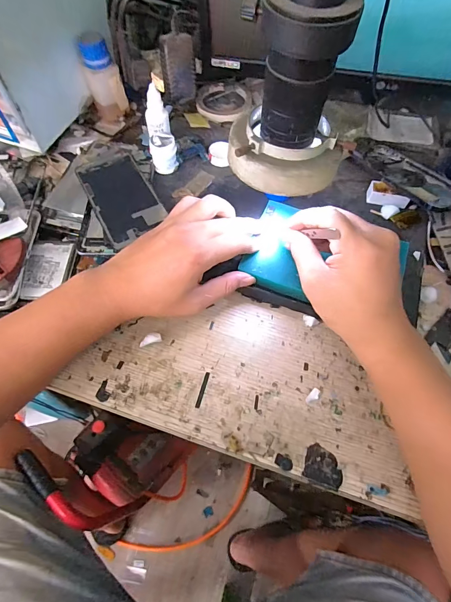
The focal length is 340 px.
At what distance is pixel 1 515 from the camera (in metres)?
0.47

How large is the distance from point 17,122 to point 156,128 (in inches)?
6.62

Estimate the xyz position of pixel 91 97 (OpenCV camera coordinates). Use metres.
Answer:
(-0.202, -0.306, 0.508)

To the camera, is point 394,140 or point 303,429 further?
point 394,140

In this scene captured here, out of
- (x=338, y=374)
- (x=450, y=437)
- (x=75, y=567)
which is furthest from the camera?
(x=75, y=567)

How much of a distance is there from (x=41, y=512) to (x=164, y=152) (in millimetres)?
545

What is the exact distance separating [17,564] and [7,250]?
397 mm

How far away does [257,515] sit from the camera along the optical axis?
91.1cm

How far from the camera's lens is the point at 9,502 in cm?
48.4

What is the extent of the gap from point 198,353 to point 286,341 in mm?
95

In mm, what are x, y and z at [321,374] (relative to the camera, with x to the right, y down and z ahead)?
(98, 75, 345)

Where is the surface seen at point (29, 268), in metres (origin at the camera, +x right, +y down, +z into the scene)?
(-0.226, -0.038, 0.390)

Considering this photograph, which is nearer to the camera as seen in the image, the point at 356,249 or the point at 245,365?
the point at 356,249

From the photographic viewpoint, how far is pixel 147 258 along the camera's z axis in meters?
0.31

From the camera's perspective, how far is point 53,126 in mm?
468

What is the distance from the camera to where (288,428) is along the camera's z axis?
321 mm

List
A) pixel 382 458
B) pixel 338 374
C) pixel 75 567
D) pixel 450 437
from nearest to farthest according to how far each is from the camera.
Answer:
pixel 450 437 → pixel 382 458 → pixel 338 374 → pixel 75 567

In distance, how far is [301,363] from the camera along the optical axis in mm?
351

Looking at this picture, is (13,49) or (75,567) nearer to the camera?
(13,49)

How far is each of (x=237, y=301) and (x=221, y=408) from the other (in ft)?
0.39

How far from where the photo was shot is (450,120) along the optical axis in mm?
533

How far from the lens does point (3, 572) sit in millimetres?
422

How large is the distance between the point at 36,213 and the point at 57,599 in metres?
0.49
